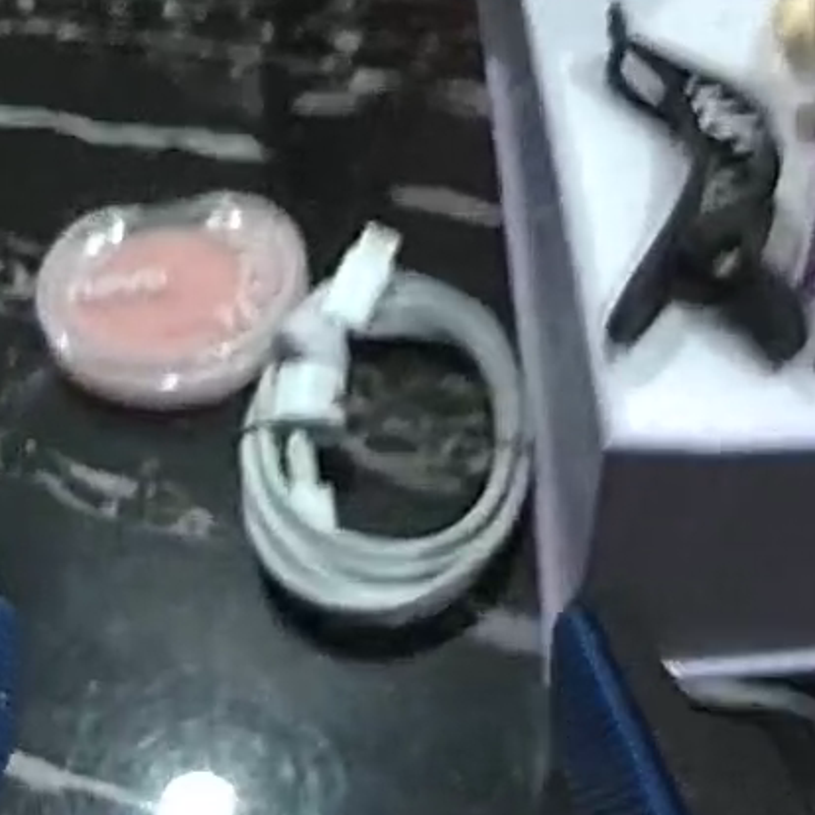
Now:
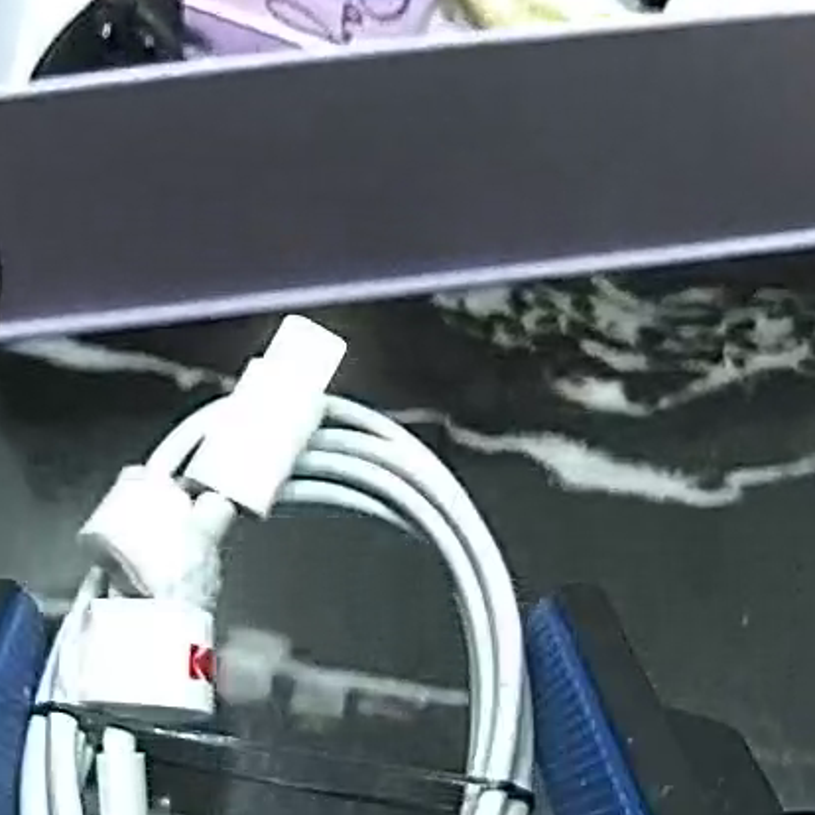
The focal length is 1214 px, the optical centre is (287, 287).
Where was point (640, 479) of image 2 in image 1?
out of view
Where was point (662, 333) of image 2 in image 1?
out of view
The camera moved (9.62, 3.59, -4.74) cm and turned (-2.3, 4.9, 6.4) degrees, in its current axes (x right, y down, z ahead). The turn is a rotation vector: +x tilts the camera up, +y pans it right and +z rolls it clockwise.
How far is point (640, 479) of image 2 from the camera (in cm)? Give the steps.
Same point in image 1: out of view, so can't triangulate
Depth ≈ 19.8 cm
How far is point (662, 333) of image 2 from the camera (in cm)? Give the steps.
Same point in image 1: out of view, so can't triangulate
Depth ≈ 22.0 cm
